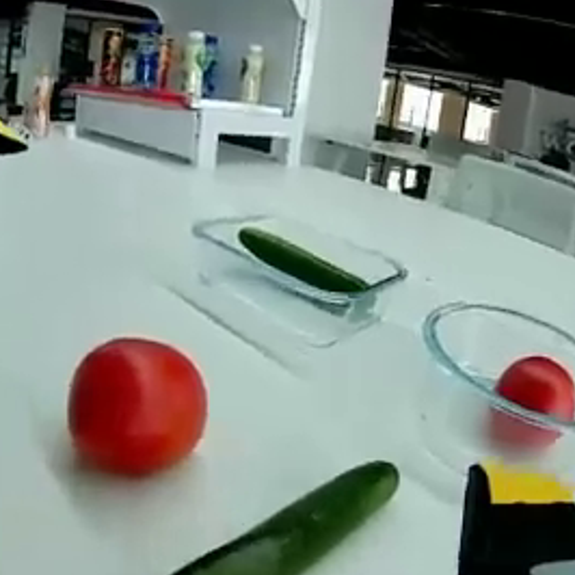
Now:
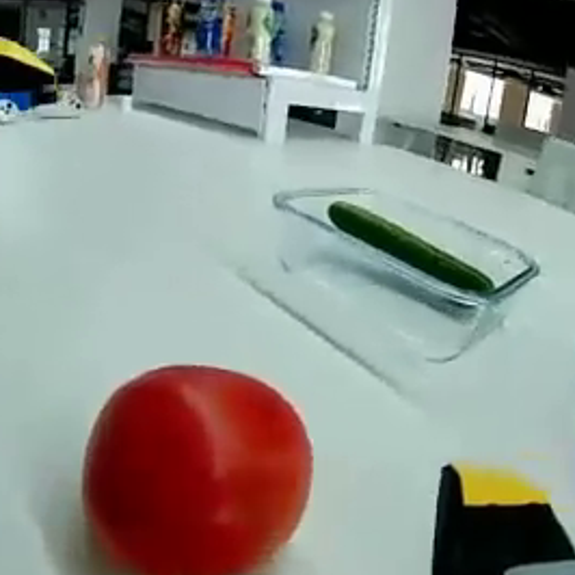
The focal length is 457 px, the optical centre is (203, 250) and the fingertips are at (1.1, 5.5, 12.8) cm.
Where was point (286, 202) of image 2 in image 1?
[203, 230]
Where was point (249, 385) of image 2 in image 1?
[170, 353]
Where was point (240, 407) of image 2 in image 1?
[163, 365]
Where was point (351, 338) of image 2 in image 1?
[253, 331]
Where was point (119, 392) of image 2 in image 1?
[89, 358]
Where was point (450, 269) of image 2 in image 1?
[332, 277]
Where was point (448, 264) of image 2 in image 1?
[331, 273]
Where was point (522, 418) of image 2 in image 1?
[385, 387]
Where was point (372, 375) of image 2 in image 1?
[269, 358]
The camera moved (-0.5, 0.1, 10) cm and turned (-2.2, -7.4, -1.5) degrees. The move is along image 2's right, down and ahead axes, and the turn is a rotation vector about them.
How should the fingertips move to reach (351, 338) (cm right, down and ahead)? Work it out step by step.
Match in image 1: (253, 331)
Lens distortion: too large to triangulate
Depth by eye ≈ 27.8 cm
Right of the camera ≈ 9.4 cm
Down from the camera ≈ 5.6 cm
Offset = (right, down, depth) − fingertips = (9.4, 5.6, 27.8) − (1.1, 5.5, 12.8) = (8.3, 0.1, 15.0) cm
Between the fingers? no
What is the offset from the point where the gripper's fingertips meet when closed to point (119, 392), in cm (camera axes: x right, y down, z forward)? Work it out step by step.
Match in image 1: (89, 358)
Lens distortion: small
Without the rotation = (89, 358) rotated by (2.2, 7.4, 1.5) degrees = (148, 335)
Disparity in y = 335 − 392 = -57 px
Pixels from centre = 335 − 250 = 85 px
Depth = (focal length × move down − pixels from centre × move ahead) / disparity = (457 × 0.1 − 85 × 10) / (-57) = (45.7 − 850) / (-57) = -804.3 / (-57) = 14.1 cm
Right of the camera ≈ -2.7 cm
Down from the camera ≈ 4.6 cm
Offset = (right, down, depth) − fingertips = (-2.7, 4.6, 14.1) − (1.1, 5.5, 12.8) = (-3.8, -0.9, 1.3) cm
Between the fingers? maybe
